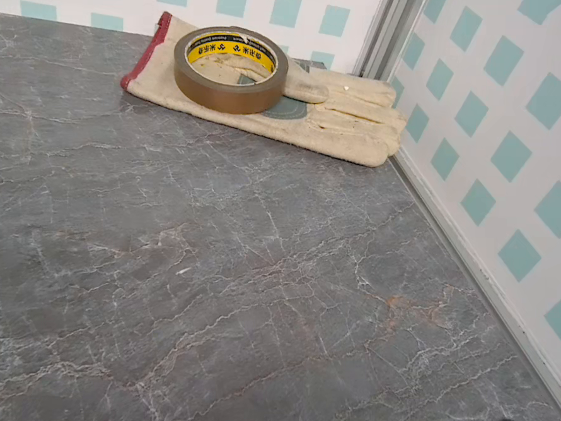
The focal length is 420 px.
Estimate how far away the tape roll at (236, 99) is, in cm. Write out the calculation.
True size: about 9.4 cm
Opposite edges: (174, 59), (285, 80)
Size in the image = sqrt((285 - 174)^2 + (80 - 59)^2) = 113 px
Depth = focal length * true size / size in the image = 420 * 9.4 / 113 = 34.9 cm
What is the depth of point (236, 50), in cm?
40.0
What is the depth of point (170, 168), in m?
0.297
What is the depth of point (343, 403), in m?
0.213
